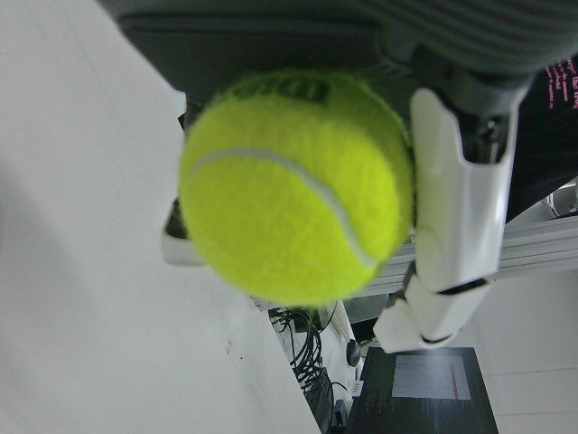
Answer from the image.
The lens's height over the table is 0.29 metres.
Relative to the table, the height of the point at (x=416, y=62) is 0.30 metres.
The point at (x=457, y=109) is 0.30 metres above the table.
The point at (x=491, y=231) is 0.31 metres above the table.
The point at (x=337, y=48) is 0.28 metres above the table.
